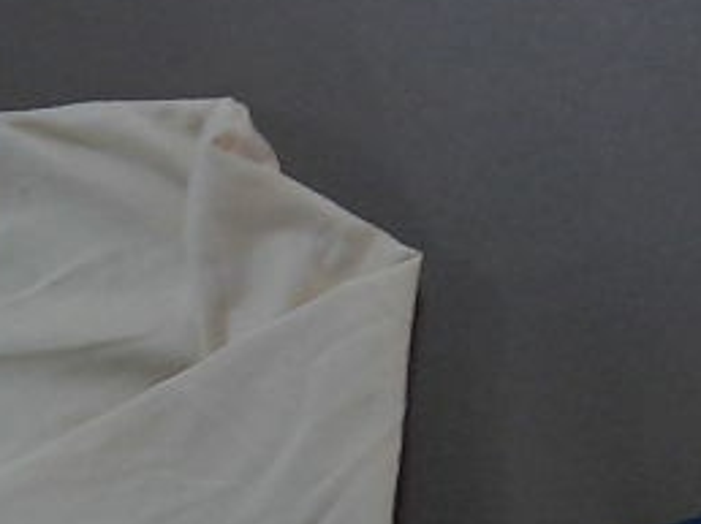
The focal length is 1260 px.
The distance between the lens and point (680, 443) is 33.6 centimetres.
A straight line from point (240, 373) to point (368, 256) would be 4.8 centimetres long.
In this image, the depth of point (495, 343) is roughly 35.0 centimetres.
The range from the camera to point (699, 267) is 34.6 centimetres.
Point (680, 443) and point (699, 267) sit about 4.8 centimetres from each other.
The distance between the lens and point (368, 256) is 34.9 centimetres.
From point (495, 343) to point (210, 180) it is 9.2 centimetres.
